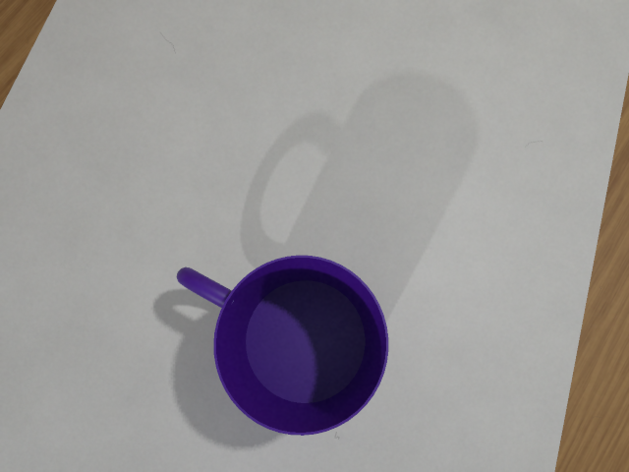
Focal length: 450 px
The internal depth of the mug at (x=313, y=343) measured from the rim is 7.4 centimeters.
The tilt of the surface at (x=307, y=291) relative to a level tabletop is 0°.
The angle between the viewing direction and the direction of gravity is 13°.
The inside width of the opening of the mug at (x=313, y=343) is 7.9 centimeters.
